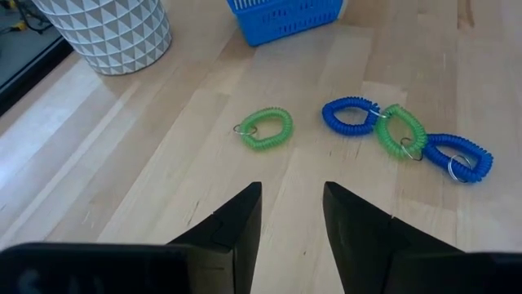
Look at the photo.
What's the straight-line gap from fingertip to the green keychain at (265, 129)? Roughly 174 mm.
